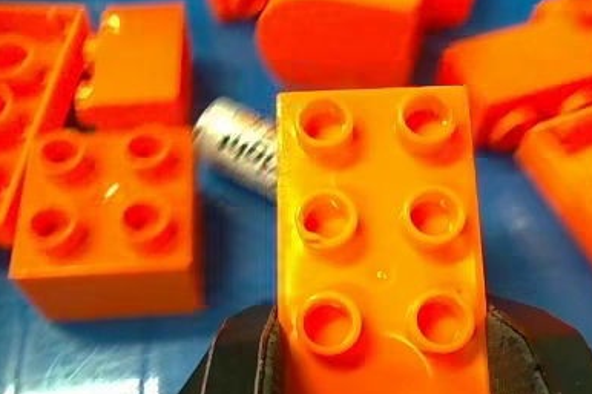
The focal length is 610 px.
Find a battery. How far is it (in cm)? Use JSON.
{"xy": [235, 141], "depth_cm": 12.2}
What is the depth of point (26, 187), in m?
0.115
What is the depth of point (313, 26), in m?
0.120
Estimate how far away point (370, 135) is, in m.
0.103
